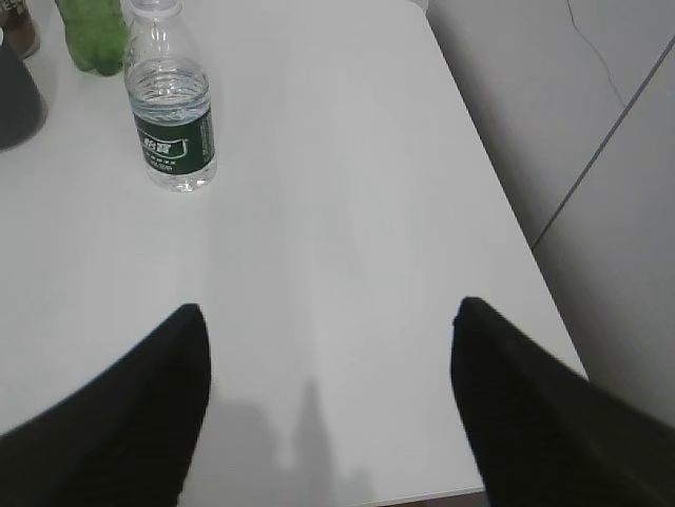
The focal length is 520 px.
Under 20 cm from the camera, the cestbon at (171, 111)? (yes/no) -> No.
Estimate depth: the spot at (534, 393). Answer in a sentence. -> That's 8 cm.
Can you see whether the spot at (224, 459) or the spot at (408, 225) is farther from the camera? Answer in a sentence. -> The farther one is the spot at (408, 225).
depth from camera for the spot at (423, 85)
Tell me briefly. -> Roughly 57 cm from the viewpoint.
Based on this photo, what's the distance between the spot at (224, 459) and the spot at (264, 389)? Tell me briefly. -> Straight line: 5 cm.
